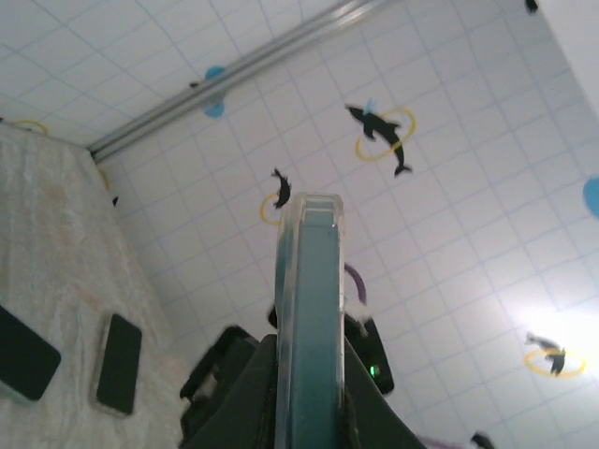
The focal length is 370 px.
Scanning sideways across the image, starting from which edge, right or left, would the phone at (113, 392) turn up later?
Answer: right
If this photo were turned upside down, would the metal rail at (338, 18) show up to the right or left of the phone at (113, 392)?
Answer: left
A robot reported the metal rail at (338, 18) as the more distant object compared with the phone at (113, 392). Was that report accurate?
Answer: yes
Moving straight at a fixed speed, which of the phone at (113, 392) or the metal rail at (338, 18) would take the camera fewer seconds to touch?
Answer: the phone
